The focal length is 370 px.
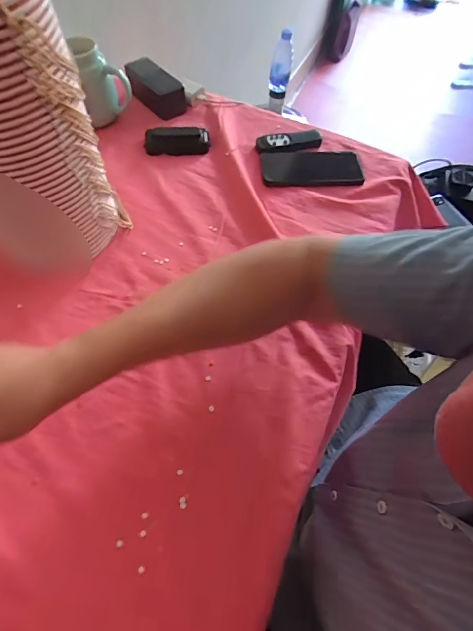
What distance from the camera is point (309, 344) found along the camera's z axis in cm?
45.6

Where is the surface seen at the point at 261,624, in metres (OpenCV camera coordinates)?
(0.022, 0.268, 0.323)

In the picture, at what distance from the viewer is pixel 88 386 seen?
299 millimetres

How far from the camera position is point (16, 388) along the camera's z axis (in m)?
0.270

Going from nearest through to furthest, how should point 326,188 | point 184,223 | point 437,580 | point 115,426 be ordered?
point 437,580
point 115,426
point 184,223
point 326,188

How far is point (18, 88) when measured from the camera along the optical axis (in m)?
0.315

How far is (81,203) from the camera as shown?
44.2 centimetres

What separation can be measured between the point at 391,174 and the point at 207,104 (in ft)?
1.165

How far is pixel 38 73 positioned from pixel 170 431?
1.155ft

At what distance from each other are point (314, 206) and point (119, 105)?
387mm

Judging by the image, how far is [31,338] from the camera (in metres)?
0.444

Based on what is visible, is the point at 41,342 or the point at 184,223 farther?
the point at 184,223

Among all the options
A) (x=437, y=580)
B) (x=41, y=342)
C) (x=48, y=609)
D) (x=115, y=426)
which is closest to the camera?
(x=437, y=580)

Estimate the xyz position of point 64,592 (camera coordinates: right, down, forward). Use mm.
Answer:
(-148, 237, 314)

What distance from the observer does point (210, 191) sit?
0.586 meters

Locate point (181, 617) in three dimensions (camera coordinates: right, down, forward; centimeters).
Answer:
(-4.7, 26.0, 31.9)

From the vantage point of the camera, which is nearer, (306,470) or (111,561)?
(111,561)

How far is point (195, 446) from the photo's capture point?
0.388m

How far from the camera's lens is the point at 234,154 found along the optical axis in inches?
24.18

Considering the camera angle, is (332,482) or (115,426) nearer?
(115,426)

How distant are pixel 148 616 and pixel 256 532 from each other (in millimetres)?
114

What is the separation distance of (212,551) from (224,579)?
0.082ft

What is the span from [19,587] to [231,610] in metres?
0.185
